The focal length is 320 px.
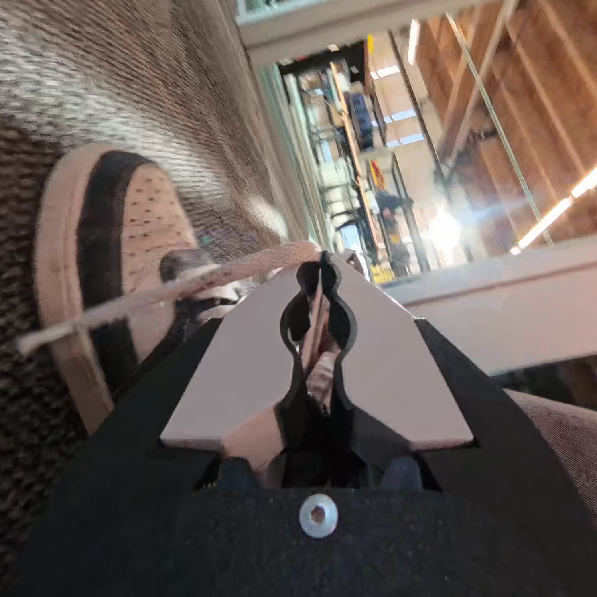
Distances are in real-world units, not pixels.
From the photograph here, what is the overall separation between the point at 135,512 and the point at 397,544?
0.139ft

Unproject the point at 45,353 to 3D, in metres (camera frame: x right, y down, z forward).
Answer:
(-0.127, 0.028, 0.176)

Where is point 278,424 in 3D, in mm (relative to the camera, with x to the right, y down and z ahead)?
(-4, 27, 70)

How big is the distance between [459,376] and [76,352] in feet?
0.588

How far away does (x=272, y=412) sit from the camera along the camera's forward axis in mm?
71

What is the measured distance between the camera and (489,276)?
0.642 metres

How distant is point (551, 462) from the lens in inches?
2.28

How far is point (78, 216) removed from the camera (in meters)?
0.181

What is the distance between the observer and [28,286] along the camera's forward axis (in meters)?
0.176

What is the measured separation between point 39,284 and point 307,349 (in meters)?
0.151

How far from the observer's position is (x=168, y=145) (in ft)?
1.174

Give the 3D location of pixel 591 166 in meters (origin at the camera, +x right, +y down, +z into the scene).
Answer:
(3.348, -1.509, 3.389)

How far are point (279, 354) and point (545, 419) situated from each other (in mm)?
179

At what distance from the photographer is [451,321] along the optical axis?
0.643 meters

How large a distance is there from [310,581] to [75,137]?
0.922 feet

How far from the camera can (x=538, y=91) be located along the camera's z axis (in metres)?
3.797

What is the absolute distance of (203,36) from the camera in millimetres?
586

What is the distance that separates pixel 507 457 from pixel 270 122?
137.5 cm
